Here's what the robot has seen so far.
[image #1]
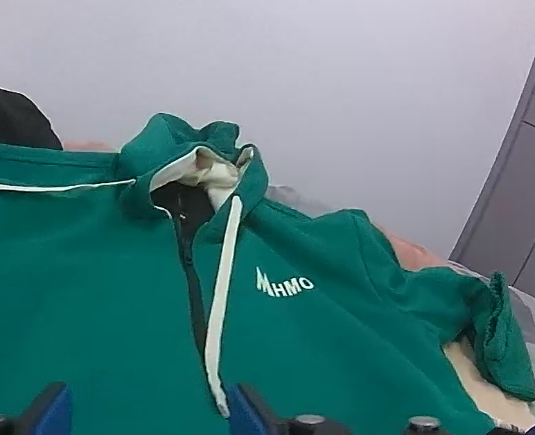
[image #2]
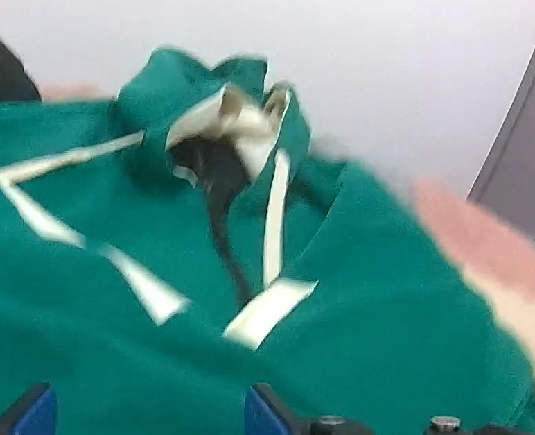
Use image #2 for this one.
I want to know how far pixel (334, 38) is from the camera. 166.8 cm.
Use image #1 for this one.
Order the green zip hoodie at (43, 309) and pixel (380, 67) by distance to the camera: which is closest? That's the green zip hoodie at (43, 309).
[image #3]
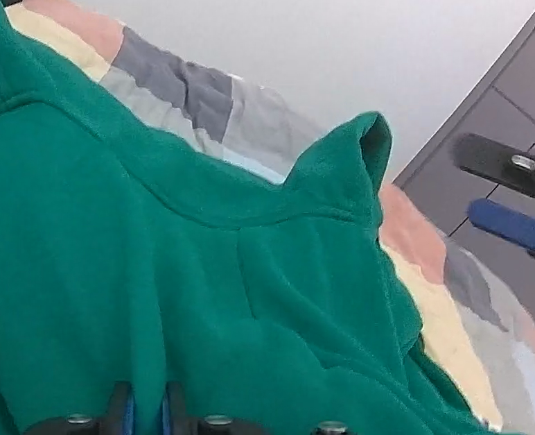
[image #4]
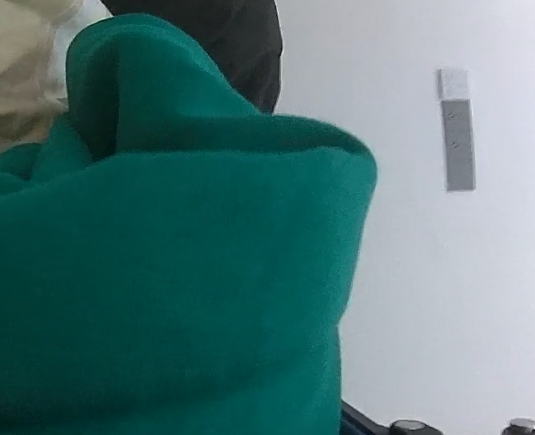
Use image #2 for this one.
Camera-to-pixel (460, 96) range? The camera is 184.2 cm from pixel (460, 96).
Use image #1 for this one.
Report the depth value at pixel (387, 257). Roughly 66.3 cm from the viewpoint.
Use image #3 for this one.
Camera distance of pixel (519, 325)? It's about 90.5 cm away.
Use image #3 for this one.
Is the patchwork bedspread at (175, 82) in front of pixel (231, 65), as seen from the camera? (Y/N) Y
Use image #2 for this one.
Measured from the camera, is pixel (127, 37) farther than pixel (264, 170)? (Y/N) Y
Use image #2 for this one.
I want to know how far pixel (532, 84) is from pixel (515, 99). It comes to 10.3 cm.
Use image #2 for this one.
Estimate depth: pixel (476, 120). That's 190.3 cm.
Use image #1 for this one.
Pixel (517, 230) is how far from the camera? Its depth is about 174.8 cm.
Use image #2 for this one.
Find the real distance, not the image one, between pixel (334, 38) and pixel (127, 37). It's about 67.2 cm.
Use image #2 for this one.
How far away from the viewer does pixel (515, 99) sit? I'd say 188.8 cm.
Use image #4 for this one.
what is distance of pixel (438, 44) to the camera Approximately 152.5 cm.
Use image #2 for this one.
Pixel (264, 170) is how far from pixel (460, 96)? About 157.1 cm.
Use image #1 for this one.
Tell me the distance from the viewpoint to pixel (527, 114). It's 182.9 cm away.
